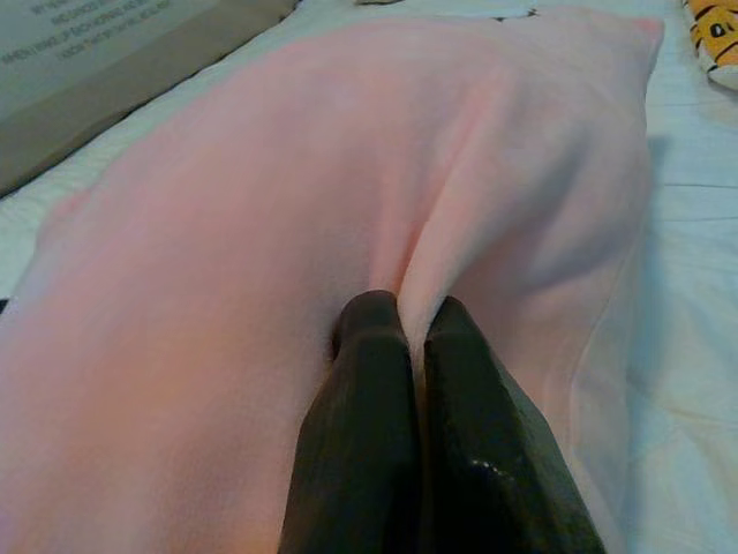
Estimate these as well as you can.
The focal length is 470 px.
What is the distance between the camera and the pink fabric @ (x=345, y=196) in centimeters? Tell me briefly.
Approximately 10.8 centimeters.

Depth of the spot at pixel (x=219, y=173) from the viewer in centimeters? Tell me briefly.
I'd say 10.9 centimeters.

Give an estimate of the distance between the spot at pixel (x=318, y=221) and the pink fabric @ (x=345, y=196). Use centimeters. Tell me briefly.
Best guess: 0.9 centimeters.

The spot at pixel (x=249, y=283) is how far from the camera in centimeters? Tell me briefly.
9.1 centimeters or so.

